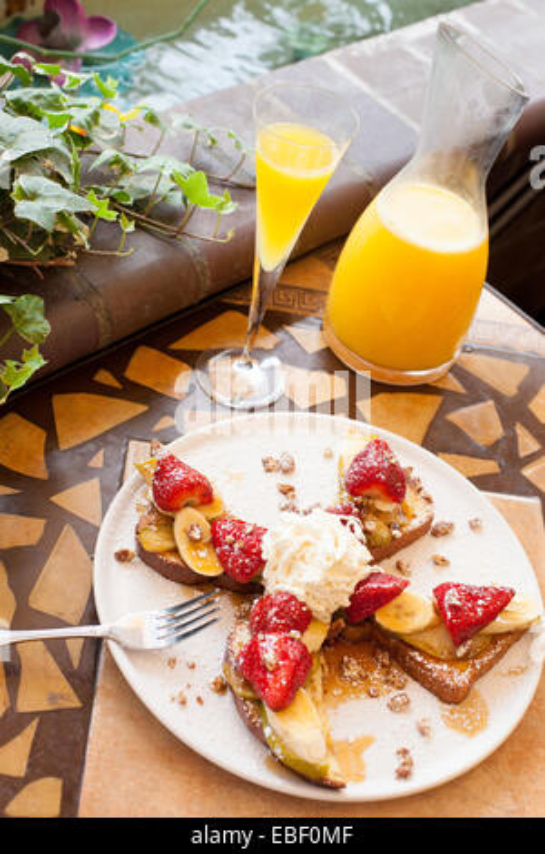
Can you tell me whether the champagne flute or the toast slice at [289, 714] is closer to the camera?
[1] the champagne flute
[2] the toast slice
2
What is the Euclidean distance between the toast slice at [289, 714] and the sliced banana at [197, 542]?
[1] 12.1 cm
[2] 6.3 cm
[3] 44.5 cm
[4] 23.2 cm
1
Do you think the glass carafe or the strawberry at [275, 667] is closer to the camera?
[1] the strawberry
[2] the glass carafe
1
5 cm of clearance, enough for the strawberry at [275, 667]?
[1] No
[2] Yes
2
